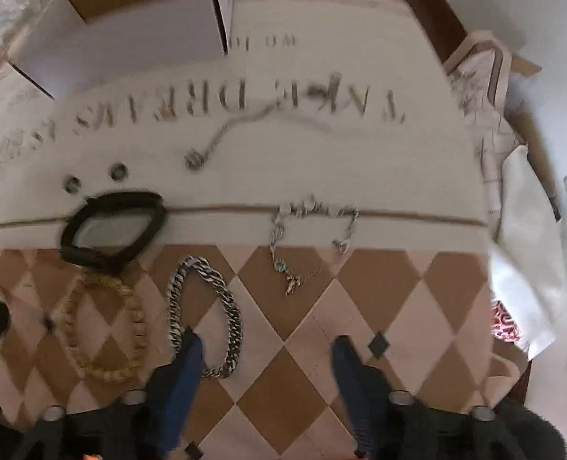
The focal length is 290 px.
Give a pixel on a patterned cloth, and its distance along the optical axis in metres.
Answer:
(293,384), 0.163 metres

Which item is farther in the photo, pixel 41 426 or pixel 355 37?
pixel 355 37

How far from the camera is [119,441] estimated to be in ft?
0.160

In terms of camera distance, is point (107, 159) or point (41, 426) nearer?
point (41, 426)

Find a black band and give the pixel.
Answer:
(113, 226)

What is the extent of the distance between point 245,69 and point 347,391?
21.9cm

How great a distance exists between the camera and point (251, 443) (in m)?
0.155

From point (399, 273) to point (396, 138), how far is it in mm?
96

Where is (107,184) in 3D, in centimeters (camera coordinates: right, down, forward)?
(-12.7, -3.7, 18.3)

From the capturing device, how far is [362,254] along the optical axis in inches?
7.02

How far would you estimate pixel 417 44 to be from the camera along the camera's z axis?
0.703 feet

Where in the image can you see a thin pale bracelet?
[309,229]

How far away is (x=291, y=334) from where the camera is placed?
0.555 feet

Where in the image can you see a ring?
(119, 172)

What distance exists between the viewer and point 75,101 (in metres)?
0.197

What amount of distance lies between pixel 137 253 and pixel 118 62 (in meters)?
0.163

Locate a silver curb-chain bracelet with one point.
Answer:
(205, 314)

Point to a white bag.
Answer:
[524, 248]

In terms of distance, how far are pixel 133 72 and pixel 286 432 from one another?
30.5cm

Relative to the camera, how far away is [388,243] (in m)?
0.180

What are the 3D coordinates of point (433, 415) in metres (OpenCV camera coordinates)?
(0.046, 0.053, 0.065)

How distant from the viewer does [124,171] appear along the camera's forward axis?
0.184 m

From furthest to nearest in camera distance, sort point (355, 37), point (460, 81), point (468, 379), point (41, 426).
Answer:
point (460, 81)
point (355, 37)
point (468, 379)
point (41, 426)
